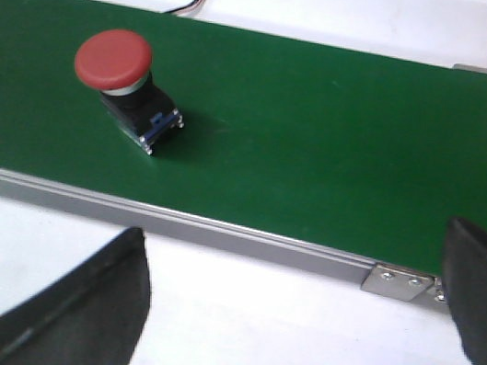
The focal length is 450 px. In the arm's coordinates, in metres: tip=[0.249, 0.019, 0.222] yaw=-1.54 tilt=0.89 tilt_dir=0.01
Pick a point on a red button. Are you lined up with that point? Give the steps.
Red button: at (113, 59)
Where the gripper would land if lowered straight down: (297, 347)
Error right in the image: about -0.090 m
Error up in the image: about 0.115 m
Image right, in the arm's axes = (cos(yaw), sin(yaw)) = (cos(-1.54), sin(-1.54)) = (0.031, -1.000)
Image up, in the arm's axes = (-sin(yaw), cos(yaw)) = (1.000, 0.031)
Move = error right * image right + error up * image up = -0.090 * (0.031, -1.000) + 0.115 * (1.000, 0.031) = (0.112, 0.094) m
Goal = tip + move = (0.249, 0.019) + (0.112, 0.094) = (0.361, 0.113) m
Length of the move = sqrt(0.112^2 + 0.094^2) = 0.146 m
Lined up (within 0.02 m)? 0.146 >= 0.02, so no
